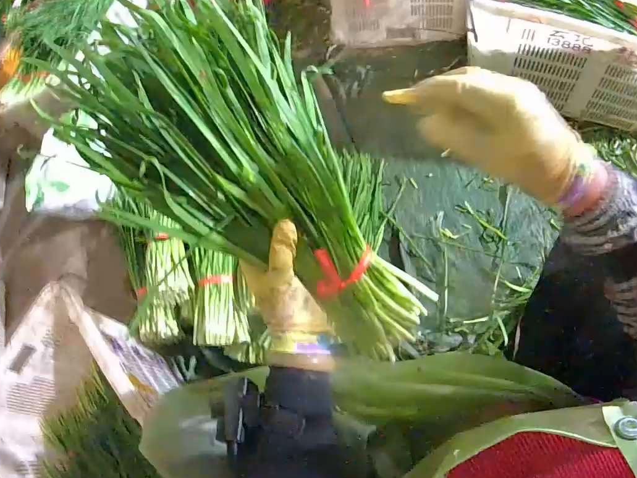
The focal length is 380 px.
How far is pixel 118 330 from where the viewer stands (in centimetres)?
64.6

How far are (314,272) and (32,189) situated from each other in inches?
37.82

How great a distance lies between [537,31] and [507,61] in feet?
0.376

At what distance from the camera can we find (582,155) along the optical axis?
0.222 m

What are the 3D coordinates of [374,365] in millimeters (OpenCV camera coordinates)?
(81, 187, 535)

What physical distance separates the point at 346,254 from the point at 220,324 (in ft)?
1.298

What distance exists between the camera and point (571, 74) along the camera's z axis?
0.693 m

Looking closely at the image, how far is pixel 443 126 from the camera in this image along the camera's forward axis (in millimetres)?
254

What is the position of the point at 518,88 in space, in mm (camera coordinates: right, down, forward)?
(137, -104, 221)

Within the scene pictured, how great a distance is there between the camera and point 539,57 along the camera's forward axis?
682mm

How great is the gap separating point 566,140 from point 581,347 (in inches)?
22.55

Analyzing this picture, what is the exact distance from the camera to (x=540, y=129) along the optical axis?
0.214m

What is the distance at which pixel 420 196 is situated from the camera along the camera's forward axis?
2.836 ft

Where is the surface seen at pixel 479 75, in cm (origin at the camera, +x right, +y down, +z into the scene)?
(11.3, -11.6, 23.4)

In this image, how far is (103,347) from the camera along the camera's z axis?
0.498 m

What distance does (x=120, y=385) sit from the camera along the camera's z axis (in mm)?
463

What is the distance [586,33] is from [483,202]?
475mm
